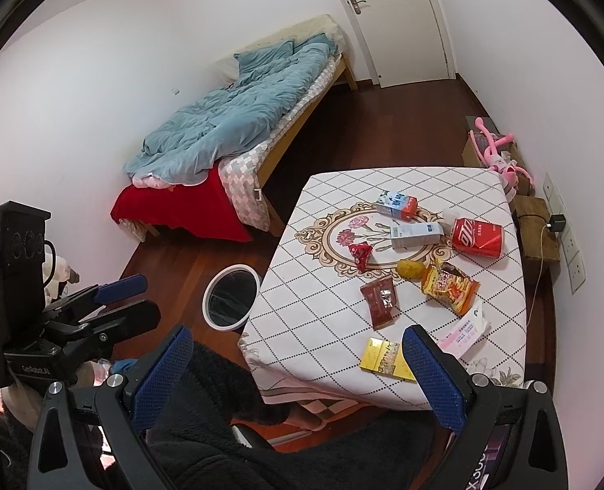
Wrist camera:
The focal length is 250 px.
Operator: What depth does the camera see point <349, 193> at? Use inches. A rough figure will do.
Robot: 26 inches
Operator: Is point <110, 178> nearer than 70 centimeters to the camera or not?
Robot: no
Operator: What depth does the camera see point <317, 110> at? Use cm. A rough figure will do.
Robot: 225 centimeters
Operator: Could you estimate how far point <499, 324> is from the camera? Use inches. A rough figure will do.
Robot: 13 inches
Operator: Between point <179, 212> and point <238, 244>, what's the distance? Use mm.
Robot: 413 millimeters
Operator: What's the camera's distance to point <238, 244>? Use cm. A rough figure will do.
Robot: 144 centimeters
